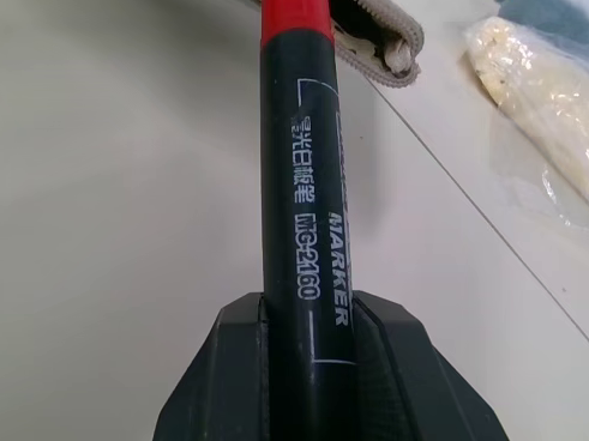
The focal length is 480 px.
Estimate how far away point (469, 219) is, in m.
0.256
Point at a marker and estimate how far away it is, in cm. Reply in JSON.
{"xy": [307, 270], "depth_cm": 8.8}
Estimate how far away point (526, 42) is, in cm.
31.4
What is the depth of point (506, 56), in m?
0.315
